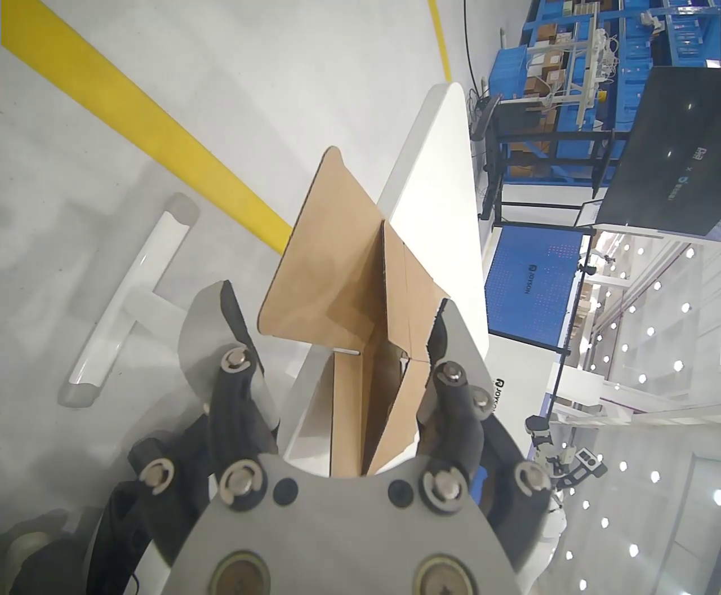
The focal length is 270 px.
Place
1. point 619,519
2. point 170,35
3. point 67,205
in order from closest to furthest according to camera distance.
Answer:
point 67,205 → point 170,35 → point 619,519

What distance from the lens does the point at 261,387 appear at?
8.9cm

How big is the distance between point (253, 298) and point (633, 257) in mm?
6483

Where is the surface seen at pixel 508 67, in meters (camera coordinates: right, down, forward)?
(1.397, -1.995, 2.131)

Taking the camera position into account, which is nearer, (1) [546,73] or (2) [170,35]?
(2) [170,35]

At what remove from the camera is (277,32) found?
26.78 inches

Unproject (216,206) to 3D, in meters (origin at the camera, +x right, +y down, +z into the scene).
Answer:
(-0.328, -0.244, 0.679)

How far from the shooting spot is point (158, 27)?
0.484 meters

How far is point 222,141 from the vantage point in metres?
0.650

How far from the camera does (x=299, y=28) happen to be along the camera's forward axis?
2.386 feet

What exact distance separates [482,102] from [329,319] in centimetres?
270.6

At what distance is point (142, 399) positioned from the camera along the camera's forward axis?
625 mm

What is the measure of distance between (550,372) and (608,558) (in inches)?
191.95

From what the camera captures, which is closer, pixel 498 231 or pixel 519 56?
pixel 519 56

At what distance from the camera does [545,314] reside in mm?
3000

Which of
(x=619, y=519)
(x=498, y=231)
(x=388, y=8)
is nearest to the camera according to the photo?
(x=388, y=8)

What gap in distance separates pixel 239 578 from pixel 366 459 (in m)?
0.129

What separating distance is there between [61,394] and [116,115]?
55.8cm

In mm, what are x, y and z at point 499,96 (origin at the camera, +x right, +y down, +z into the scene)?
(1146, -1522, 1894)

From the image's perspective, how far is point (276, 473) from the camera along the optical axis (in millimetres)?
63

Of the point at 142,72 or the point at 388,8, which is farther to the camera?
the point at 388,8

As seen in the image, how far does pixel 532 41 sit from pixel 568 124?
1.618m

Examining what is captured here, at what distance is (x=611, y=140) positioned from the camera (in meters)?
1.683
